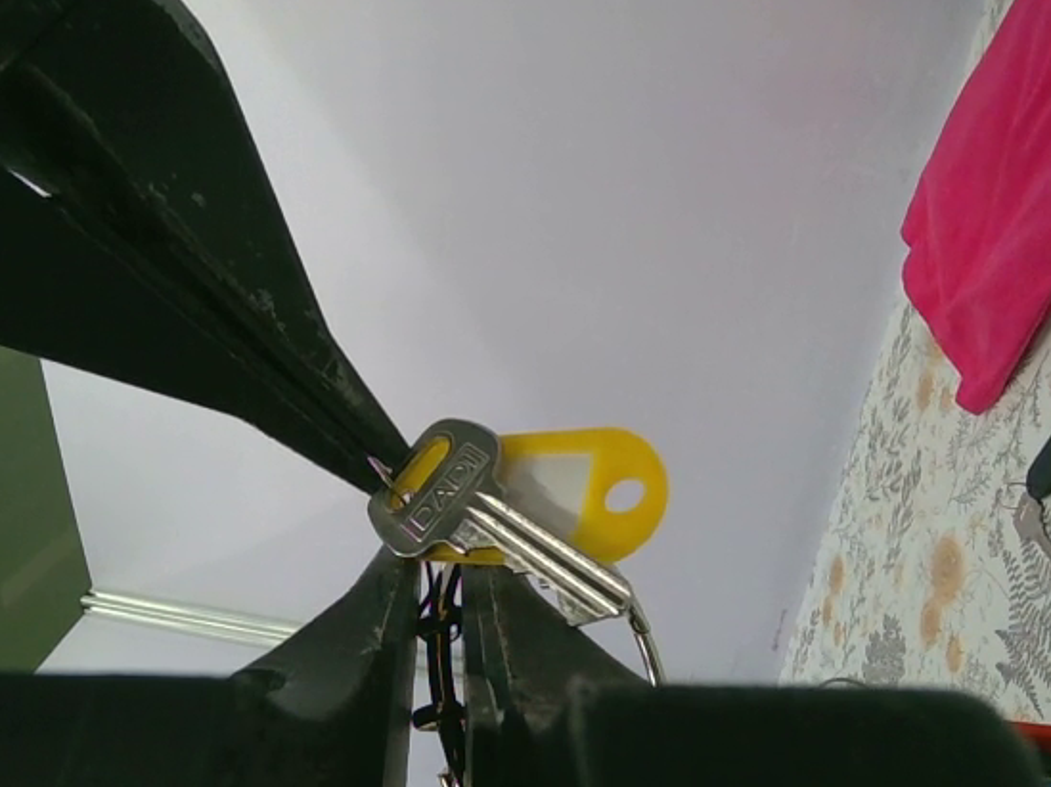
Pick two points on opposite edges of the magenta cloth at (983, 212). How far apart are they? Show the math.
Physical span ~ 22.5 cm
Opposite edges: (983, 56), (983, 410)
Apparent span = 410 - 56 = 354 px
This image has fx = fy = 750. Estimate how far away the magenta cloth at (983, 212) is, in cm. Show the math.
Distance from the camera = focal length * physical span / apparent span = 750 * 22.5 / 354 = 47.7 cm
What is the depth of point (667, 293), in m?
0.706
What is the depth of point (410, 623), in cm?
9.7
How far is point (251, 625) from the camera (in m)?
1.024
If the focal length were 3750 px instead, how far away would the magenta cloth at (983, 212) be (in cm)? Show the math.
Distance from the camera = focal length * physical span / apparent span = 3750 * 22.5 / 354 = 238.3 cm
